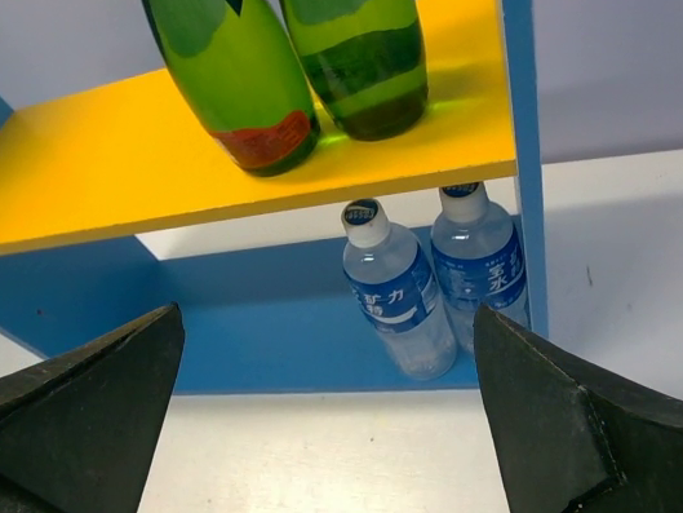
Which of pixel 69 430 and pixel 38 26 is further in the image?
pixel 38 26

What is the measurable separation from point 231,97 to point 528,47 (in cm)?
14.7

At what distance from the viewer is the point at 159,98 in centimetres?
42.8

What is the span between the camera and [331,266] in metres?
0.608

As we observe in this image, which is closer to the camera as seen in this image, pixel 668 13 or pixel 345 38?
pixel 345 38

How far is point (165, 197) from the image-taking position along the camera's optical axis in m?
0.337

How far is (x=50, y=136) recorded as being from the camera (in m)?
0.457

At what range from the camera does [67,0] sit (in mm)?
563

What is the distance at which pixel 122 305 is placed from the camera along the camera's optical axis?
64.0cm

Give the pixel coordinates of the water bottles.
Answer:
(399, 299)

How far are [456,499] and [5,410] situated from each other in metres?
0.412

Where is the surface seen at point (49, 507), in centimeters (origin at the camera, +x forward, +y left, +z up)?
(8.5, 4.9, -4.2)

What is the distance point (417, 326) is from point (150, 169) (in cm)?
23.6

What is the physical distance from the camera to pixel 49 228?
36.3 cm

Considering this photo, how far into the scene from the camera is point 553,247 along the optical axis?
1.755 ft

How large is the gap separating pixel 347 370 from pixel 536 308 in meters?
0.224

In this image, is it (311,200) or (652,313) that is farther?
(652,313)

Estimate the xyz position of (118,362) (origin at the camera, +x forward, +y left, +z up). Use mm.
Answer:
(109, 48, -23)
